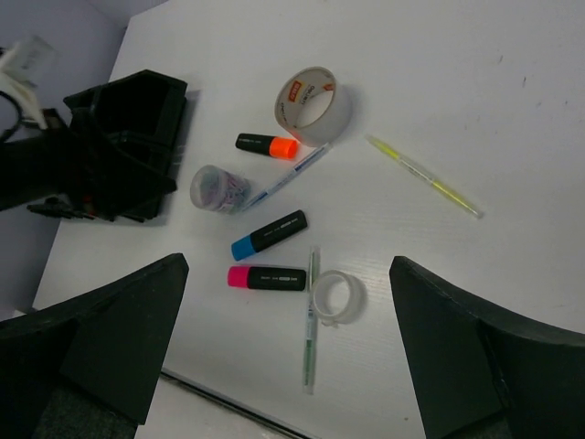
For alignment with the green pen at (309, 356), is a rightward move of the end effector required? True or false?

True

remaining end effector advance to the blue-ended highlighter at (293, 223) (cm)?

18.4

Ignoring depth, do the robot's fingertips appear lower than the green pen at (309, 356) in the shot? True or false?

False

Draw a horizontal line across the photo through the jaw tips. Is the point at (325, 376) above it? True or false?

False

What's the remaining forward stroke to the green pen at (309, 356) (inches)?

1.9

